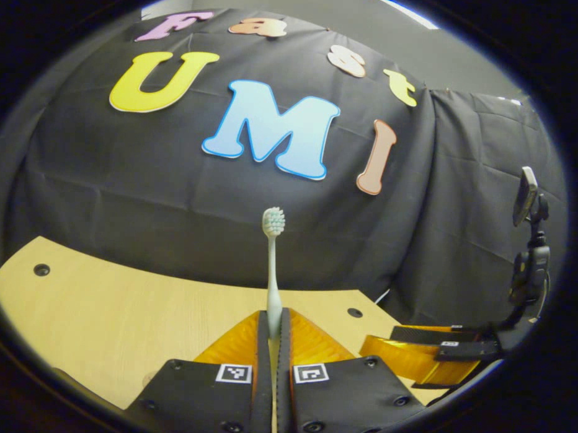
**Question:** is the camera less than 1 metre away from the spot at (325,122)
Format: JSON
**Answer:** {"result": true}

**Question:** how far away is the spot at (359,186) from the spot at (201,168)
Report lengths in m. Format: JSON
**Answer:** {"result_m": 0.579}

**Question:** Compute the depth of the spot at (173,199) in camera coordinates. Report lengths in m. Format: JSON
**Answer:** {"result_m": 0.529}

